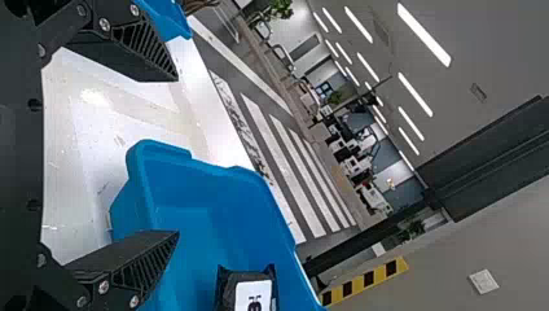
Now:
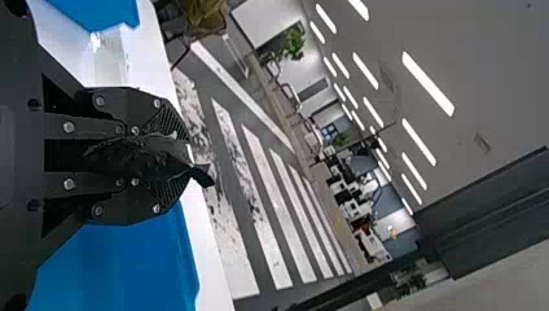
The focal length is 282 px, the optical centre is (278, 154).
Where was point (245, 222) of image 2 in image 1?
hidden
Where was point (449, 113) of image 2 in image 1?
[446, 63]
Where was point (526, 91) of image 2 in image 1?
[523, 36]
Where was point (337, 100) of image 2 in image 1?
[329, 57]
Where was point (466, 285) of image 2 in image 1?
[466, 225]
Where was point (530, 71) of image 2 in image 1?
[528, 16]
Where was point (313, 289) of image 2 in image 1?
[324, 242]
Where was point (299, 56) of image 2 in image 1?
[289, 14]
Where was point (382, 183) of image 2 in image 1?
[380, 137]
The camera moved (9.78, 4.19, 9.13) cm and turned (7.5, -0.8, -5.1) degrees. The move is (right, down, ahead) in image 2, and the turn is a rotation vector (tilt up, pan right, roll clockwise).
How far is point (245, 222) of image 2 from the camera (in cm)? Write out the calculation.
Match in image 1: hidden, so can't triangulate
Depth by eye ≈ 247.5 cm
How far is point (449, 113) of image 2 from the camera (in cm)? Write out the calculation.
Match in image 1: (446, 63)
Lens distortion: small
Without the rotation = (446, 63) rotated by (-7.5, 0.8, 5.1) degrees = (452, 117)
Shift in y = 117 - 113 = 4 px, too small to triangulate
Depth by eye ≈ 409.6 cm
